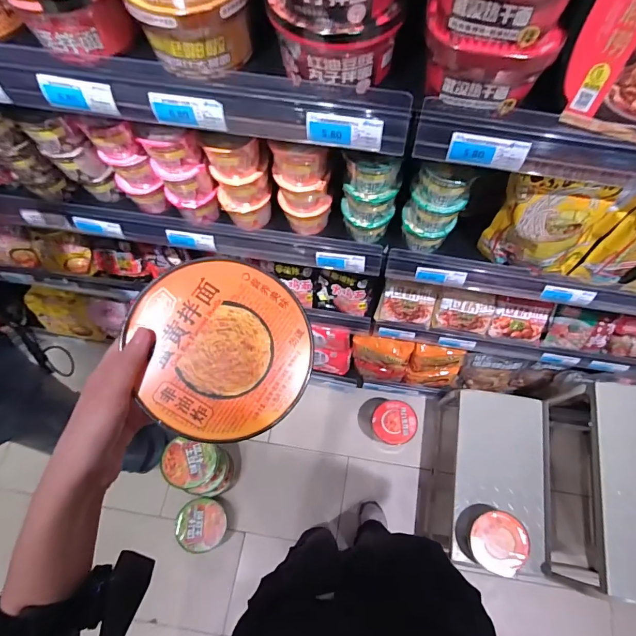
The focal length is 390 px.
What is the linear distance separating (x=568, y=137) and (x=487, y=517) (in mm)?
871

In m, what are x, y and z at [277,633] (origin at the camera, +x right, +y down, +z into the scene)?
(-0.044, 0.338, 0.387)

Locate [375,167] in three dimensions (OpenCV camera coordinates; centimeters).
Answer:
(8.9, -22.1, 62.0)

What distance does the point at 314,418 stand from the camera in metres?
1.454

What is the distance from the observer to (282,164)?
2.182 ft

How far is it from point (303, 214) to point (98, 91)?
0.337m

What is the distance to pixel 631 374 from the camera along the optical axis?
1102 millimetres

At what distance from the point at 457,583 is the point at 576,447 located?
1178 mm

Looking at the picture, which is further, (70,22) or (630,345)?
(630,345)

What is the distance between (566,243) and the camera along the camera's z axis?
64.7cm

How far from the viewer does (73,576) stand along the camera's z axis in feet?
0.935

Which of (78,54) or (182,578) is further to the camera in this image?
(182,578)

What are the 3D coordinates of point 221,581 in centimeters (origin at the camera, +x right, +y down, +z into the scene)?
(-32.1, 87.9, 123.2)

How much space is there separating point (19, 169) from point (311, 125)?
58.8 centimetres

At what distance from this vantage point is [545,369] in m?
1.190

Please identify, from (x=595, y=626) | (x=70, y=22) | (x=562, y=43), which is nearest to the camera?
(x=562, y=43)

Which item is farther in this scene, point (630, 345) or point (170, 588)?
point (170, 588)

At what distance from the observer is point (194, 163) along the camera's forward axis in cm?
71.5

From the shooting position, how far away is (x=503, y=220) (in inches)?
26.88

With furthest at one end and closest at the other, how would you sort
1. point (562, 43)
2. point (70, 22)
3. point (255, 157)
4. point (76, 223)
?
1. point (76, 223)
2. point (255, 157)
3. point (70, 22)
4. point (562, 43)

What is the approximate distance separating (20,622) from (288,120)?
0.579 m

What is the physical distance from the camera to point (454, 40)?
444 millimetres

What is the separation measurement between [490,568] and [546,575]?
0.600 ft
